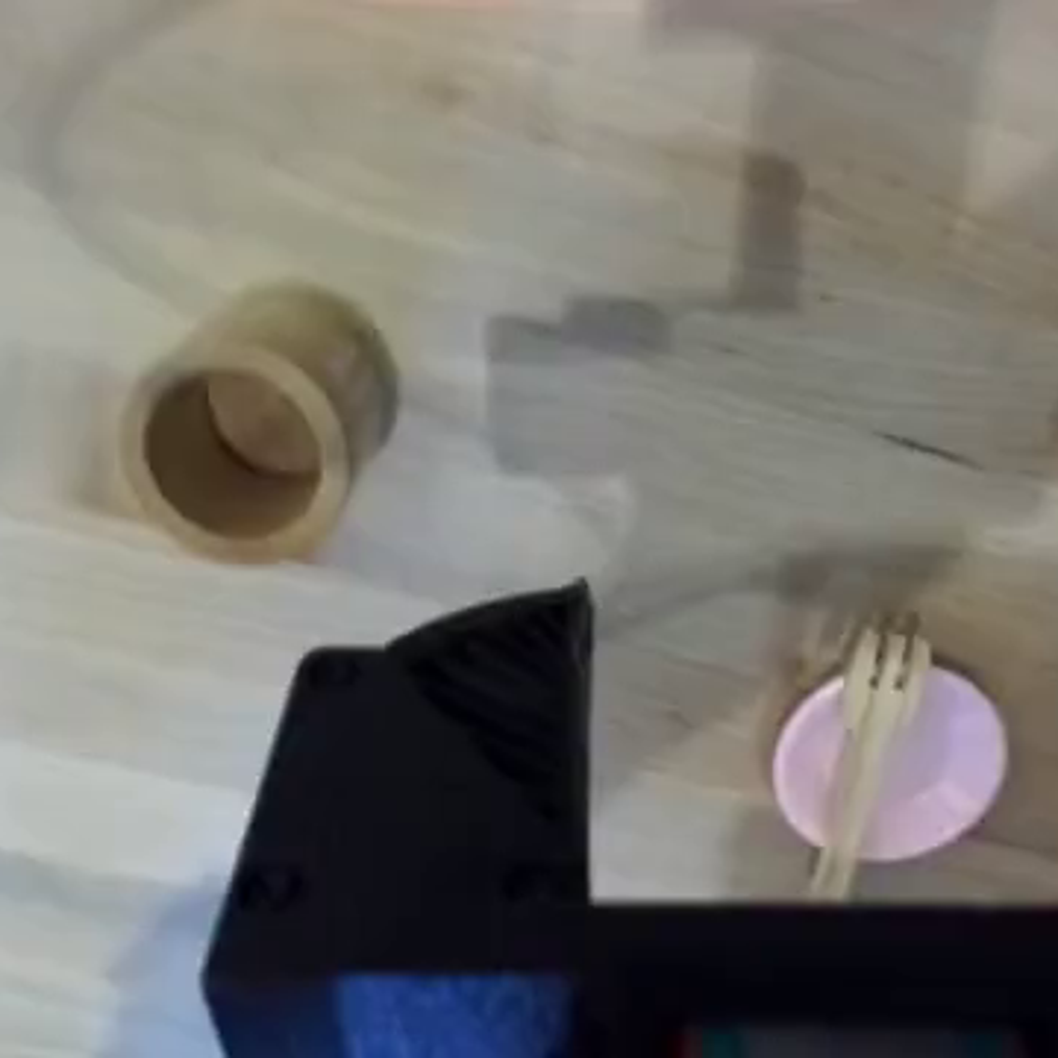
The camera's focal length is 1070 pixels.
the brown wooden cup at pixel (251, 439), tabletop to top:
5.8 centimeters
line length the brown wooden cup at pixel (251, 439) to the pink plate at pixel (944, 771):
25.5 centimeters
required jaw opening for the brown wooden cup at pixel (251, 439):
5.3 centimeters
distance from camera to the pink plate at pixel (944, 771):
37.3 centimeters
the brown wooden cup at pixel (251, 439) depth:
31.5 centimeters
